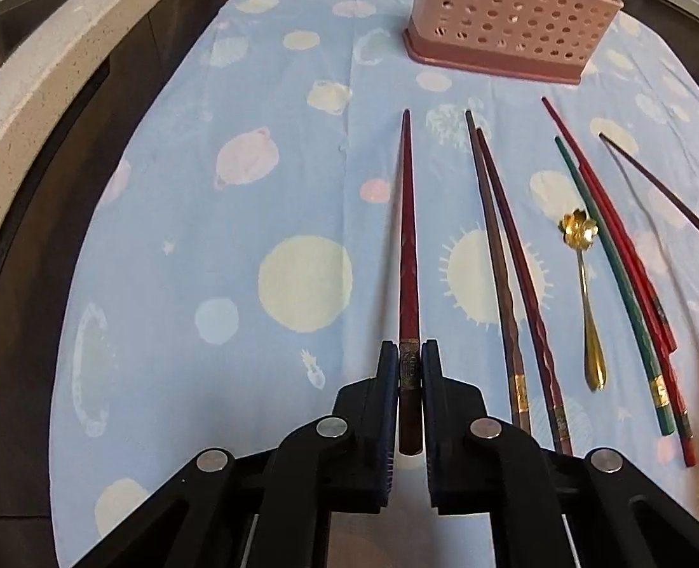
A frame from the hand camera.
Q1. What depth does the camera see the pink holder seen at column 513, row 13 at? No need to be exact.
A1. around 0.24 metres

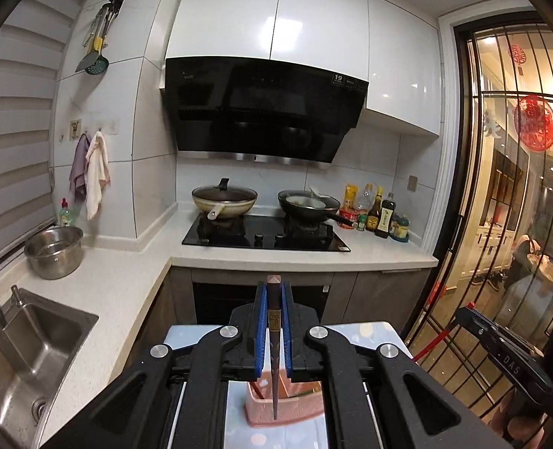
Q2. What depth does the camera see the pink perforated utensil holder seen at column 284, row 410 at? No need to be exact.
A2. around 0.29 metres

